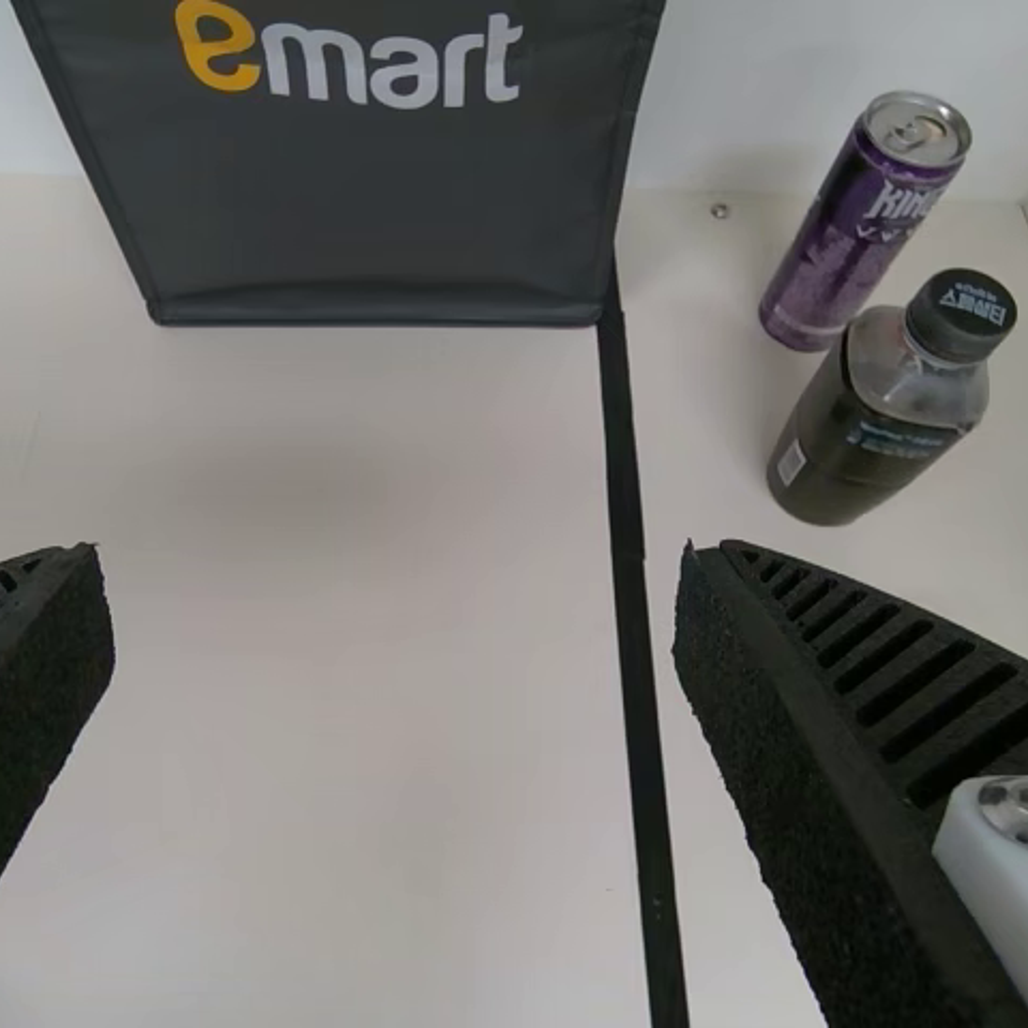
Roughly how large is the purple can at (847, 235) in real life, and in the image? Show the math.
Physical span ≈ 15.6 cm
Edges: (778, 340), (937, 101)
Apparent span = sqrt((937 - 778)^2 + (340 - 101)^2) = 287 px
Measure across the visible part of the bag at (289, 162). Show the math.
Physical span ≈ 27.9 cm
Edges: (84, 162), (624, 162)
Apparent span = 624 - 84 = 540 px
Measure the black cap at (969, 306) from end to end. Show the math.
Physical span ≈ 4.1 cm
Edges: (927, 348), (994, 282)
Apparent span = sqrt((994 - 927)^2 + (348 - 282)^2) = 94 px
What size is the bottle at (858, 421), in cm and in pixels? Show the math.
Physical span ≈ 16.5 cm
Edges: (773, 496), (1007, 292)
Apparent span = sqrt((1007 - 773)^2 + (496 - 292)^2) = 310 px
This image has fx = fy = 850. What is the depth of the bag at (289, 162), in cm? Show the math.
Depth = focal length * physical span / apparent span = 850 * 27.9 / 540 = 43.9 cm
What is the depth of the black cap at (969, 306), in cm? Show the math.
Depth = focal length * physical span / apparent span = 850 * 4.1 / 94 = 37.1 cm
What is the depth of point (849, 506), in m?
0.46
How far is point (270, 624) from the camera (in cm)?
45.9
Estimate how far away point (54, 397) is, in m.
0.52
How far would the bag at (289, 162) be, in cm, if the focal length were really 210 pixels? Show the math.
Depth = focal length * physical span / apparent span = 210 * 27.9 / 540 = 10.8 cm
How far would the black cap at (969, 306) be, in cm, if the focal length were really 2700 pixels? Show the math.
Depth = focal length * physical span / apparent span = 2700 * 4.1 / 94 = 117.8 cm
